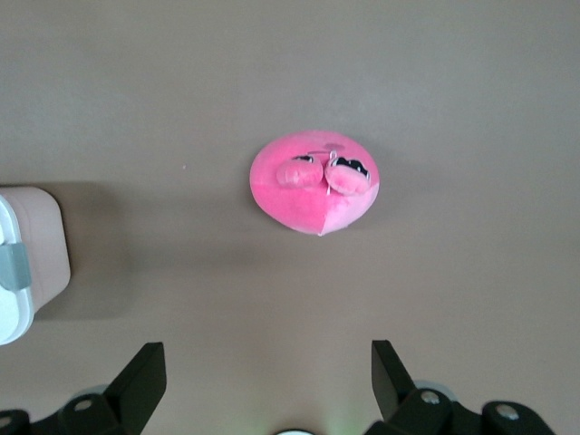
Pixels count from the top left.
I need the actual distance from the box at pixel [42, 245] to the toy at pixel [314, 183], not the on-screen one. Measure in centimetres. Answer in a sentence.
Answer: The toy at pixel [314, 183] lies at a distance from the box at pixel [42, 245] of about 43.8 cm.
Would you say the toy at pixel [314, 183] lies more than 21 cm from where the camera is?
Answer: yes
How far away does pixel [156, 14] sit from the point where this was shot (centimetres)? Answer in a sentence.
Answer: The distance from the camera to pixel [156, 14] is 54.2 cm.
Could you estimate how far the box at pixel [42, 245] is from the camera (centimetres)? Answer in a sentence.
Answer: Along the camera's viewing axis, the box at pixel [42, 245] is 53.6 cm out.
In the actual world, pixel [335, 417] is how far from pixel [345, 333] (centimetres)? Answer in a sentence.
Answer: A string stretched from pixel [335, 417] to pixel [345, 333] would measure 18.8 cm.
